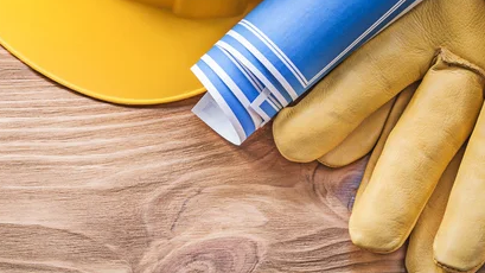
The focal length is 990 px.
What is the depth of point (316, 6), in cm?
38.8
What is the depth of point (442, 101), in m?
0.40
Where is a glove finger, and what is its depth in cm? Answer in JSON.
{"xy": [416, 157], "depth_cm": 40.2}
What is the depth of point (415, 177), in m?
0.40
